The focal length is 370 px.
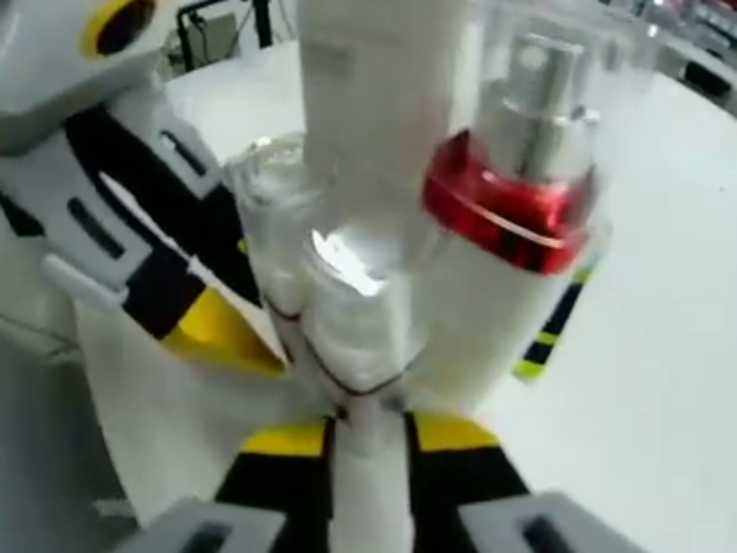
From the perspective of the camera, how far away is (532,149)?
0.195ft

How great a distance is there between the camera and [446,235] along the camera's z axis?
7.3cm

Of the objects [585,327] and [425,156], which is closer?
[425,156]

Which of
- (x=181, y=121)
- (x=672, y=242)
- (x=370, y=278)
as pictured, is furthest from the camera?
(x=672, y=242)

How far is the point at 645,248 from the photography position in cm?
23.0

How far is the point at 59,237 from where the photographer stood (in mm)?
83

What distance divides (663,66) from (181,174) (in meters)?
2.61

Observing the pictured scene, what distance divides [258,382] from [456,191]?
14.7 cm

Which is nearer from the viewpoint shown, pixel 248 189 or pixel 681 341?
pixel 248 189

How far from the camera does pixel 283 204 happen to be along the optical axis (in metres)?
0.07

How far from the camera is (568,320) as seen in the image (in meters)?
0.19

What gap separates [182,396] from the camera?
168 millimetres

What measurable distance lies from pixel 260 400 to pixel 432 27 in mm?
168

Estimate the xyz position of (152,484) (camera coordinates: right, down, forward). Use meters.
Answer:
(-0.103, 0.103, 0.136)

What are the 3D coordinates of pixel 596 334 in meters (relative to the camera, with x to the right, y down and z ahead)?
(0.133, 0.037, 0.186)

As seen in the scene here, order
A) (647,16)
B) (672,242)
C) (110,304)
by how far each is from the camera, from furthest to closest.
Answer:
1. (647,16)
2. (672,242)
3. (110,304)

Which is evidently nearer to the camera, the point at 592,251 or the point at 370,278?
the point at 370,278

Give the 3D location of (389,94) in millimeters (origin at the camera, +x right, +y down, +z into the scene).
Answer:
(5, -42, 78)

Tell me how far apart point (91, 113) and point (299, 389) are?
15.3 cm

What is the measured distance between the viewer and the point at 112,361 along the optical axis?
17.8 cm

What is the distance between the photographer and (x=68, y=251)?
0.09 m

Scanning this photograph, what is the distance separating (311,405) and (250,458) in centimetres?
9.0

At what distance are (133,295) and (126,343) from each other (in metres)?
0.12
